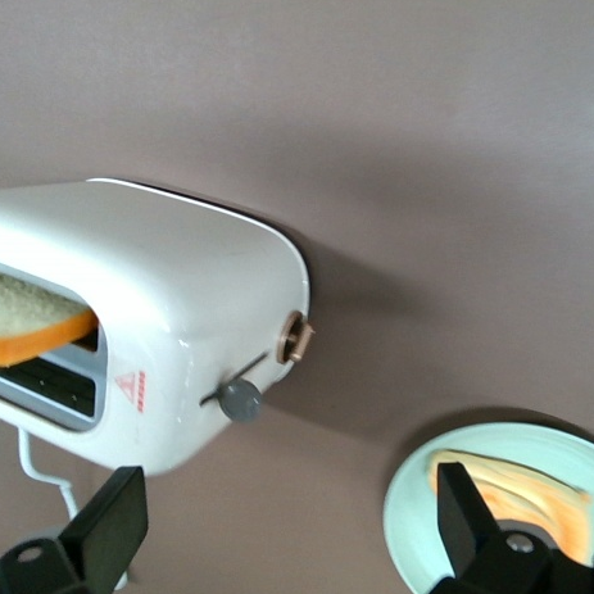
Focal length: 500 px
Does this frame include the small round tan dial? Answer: Yes.
